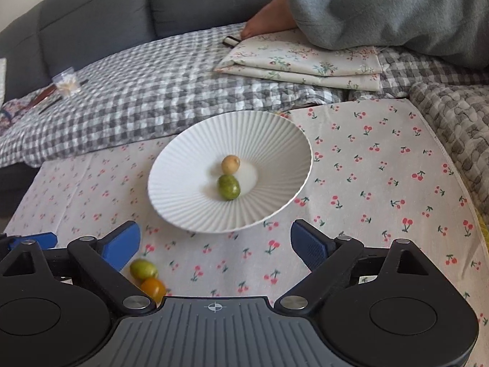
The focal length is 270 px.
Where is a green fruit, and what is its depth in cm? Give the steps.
Position in the image: (228, 186)
Opposite edges: (226, 174), (231, 199)
Apparent size = sqrt((231 - 226)^2 + (199 - 174)^2) = 25 px
Physical size: about 3.3 cm
Depth = focal length * physical size / apparent size = 270 * 3.3 / 25 = 35.6 cm
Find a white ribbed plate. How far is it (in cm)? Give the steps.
Position in the image: (272, 150)
Opposite edges: (150, 198), (310, 145)
Apparent size = sqrt((310 - 150)^2 + (198 - 145)^2) = 169 px
Physical size: about 21.4 cm
Depth = focal length * physical size / apparent size = 270 * 21.4 / 169 = 34.2 cm
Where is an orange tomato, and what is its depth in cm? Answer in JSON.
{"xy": [152, 286], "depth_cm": 26.4}
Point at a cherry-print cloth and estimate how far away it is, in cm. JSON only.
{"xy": [384, 180], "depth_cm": 28.6}
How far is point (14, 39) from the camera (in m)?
1.015
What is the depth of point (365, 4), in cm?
36.1
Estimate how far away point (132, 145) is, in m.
0.512
